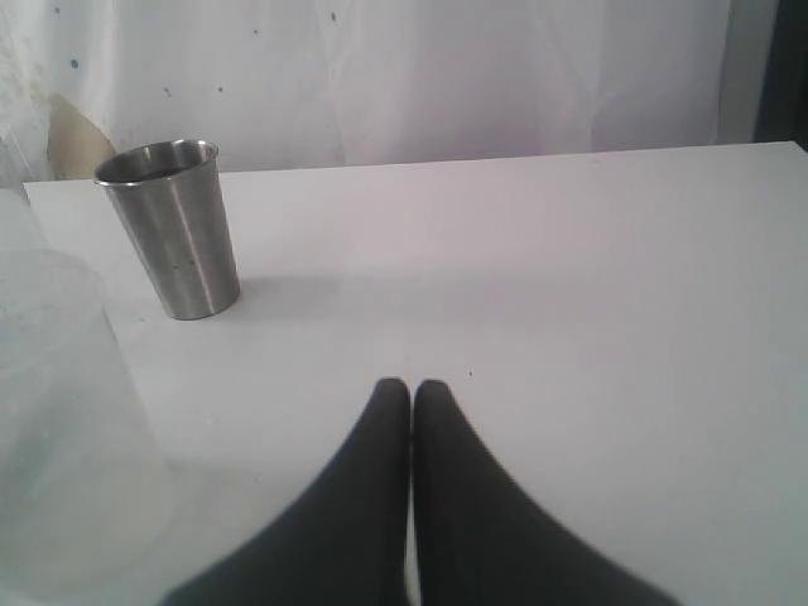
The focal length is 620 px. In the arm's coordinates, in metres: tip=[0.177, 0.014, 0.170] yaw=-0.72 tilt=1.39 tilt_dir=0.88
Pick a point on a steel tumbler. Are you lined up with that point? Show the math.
Steel tumbler: pixel (173, 234)
Where the gripper would land if lowered vertically: below the image
Error right in the image ≈ -0.156 m
Error up in the image ≈ 0.272 m
Image right, in the arm's axes = (cos(yaw), sin(yaw)) = (cos(-0.72), sin(-0.72)) = (0.752, -0.659)
Image up, in the arm's axes = (-sin(yaw), cos(yaw)) = (0.659, 0.752)
Move = error right × image right + error up × image up = -0.156 × (0.752, -0.659) + 0.272 × (0.659, 0.752) = (0.062, 0.307) m
New position = tip + move = (0.177, 0.014) + (0.062, 0.307) = (0.239, 0.321) m
Distance to move = √(0.062² + 0.307²) = 0.313 m
Lined up (within 0.02 m)? 0.313 ≥ 0.02, so no
